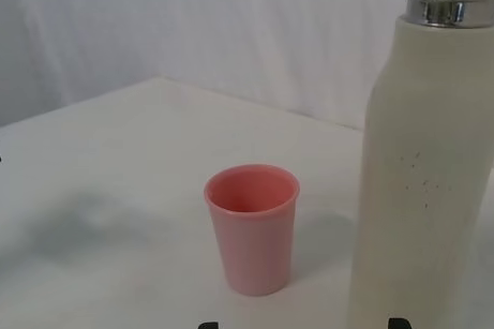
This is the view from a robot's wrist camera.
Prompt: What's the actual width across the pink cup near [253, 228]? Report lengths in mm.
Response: About 56 millimetres.

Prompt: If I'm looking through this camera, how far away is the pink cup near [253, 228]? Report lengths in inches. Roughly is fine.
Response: About 11 inches.

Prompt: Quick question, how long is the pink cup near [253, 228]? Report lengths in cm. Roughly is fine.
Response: About 10 centimetres.

